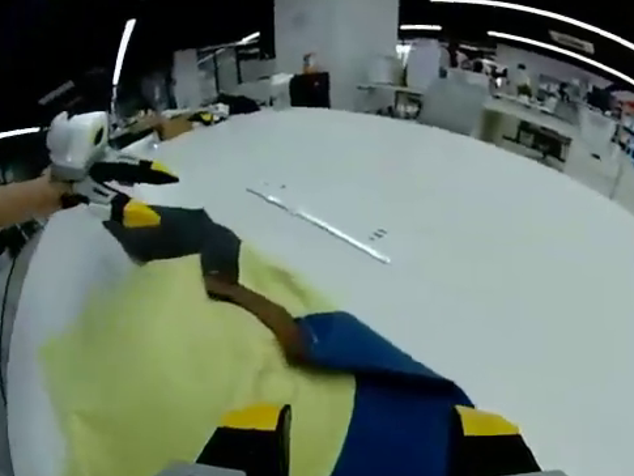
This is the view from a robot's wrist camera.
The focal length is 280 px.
From the blue sleeve at pixel 382,441 to the black sleeve at pixel 171,234 it is 366 mm.
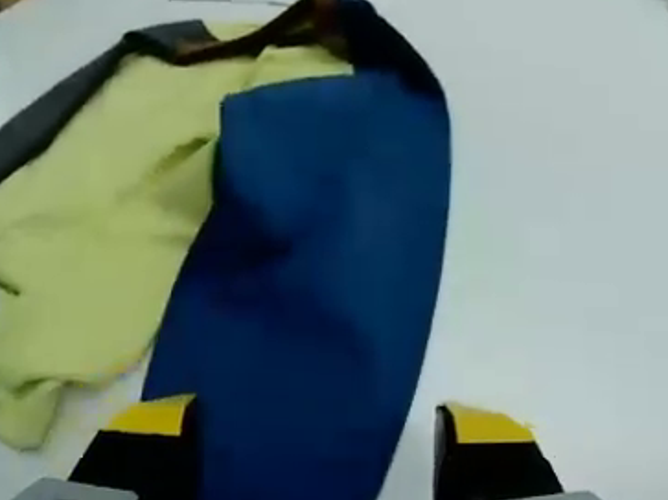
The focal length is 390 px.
From the surface at 308,206 to the white table at pixel 584,175 it is 169 mm.
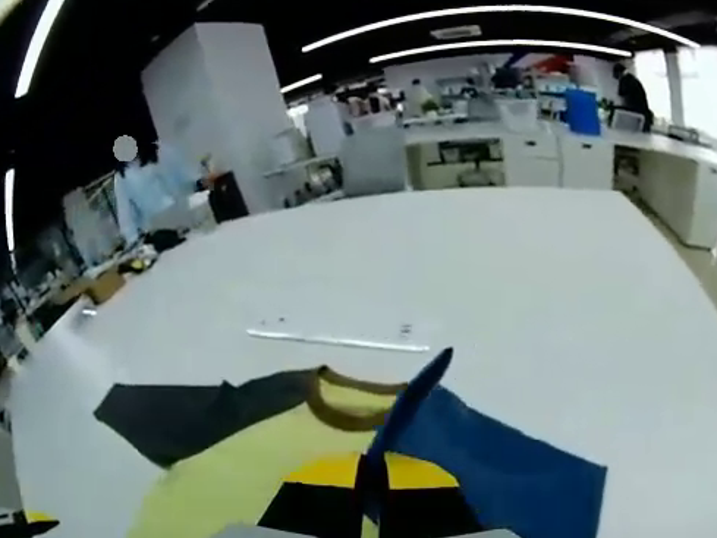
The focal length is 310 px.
From the surface at 512,324 to the surface at 593,279 it is 171 mm.
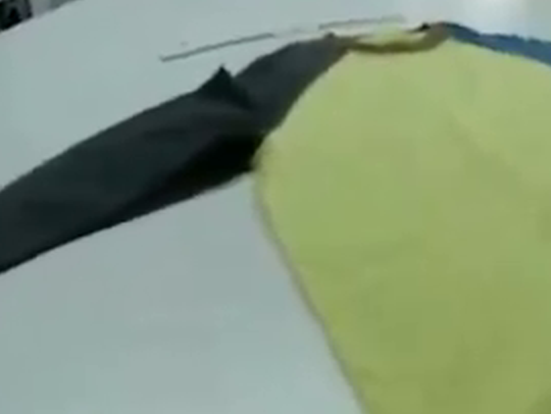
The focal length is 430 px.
From the surface at 237,290 to the dark grey sleeve at pixel 88,184 it is 150 mm.
